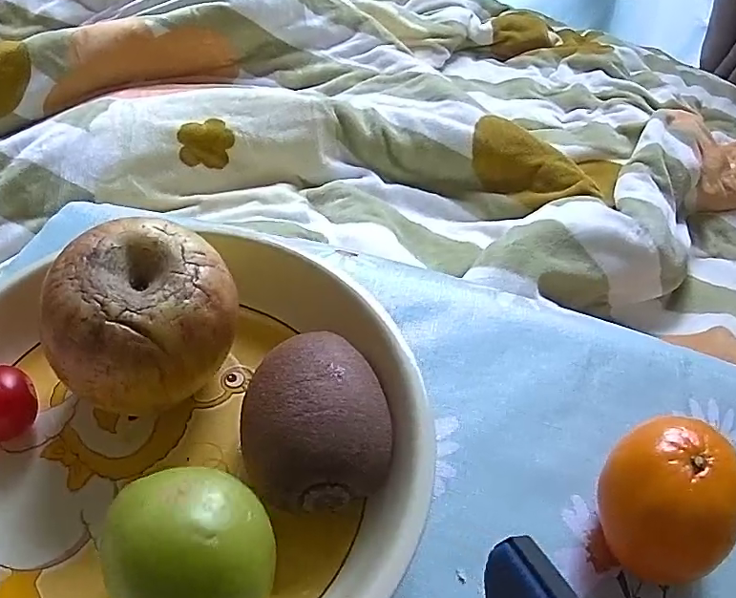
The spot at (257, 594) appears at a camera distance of 14cm.
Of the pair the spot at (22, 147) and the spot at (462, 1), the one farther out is the spot at (462, 1).
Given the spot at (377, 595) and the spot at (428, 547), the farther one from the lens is the spot at (428, 547).
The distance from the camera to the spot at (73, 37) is 67cm.
